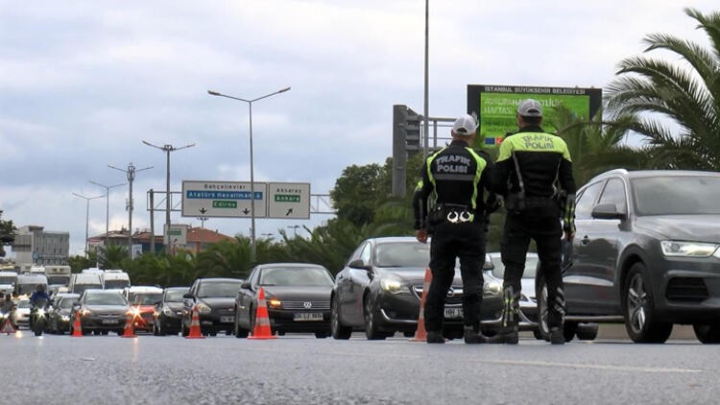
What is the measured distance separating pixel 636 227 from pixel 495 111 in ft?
167

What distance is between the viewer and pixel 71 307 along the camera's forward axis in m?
46.4

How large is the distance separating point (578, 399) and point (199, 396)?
134cm

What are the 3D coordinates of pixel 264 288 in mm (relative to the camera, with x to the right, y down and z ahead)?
(-1597, 1436, 24781)

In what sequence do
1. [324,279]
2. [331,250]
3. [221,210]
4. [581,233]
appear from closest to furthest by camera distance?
[581,233]
[324,279]
[331,250]
[221,210]

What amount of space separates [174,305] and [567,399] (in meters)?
34.0

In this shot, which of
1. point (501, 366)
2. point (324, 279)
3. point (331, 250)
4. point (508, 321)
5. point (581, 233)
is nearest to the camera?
point (501, 366)

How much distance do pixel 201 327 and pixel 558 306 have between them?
20.4 meters

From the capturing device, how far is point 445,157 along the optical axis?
1228 cm

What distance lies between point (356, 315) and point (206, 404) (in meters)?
14.0

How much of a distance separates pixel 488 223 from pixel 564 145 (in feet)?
3.90

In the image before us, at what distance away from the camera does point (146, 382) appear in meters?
6.05

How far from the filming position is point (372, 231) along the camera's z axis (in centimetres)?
4856

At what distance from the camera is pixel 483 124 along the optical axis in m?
63.6

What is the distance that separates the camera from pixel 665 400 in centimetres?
495

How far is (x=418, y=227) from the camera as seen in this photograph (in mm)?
12828

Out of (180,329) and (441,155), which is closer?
(441,155)

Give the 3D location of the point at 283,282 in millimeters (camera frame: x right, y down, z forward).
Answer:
(-1307, 1373, 25391)

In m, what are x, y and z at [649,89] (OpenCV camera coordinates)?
(5.21, -2.03, 26.69)

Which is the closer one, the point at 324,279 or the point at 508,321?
the point at 508,321

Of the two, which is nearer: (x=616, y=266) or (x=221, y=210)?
(x=616, y=266)

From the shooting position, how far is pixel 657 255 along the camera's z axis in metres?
12.7

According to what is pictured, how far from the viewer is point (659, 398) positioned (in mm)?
5027
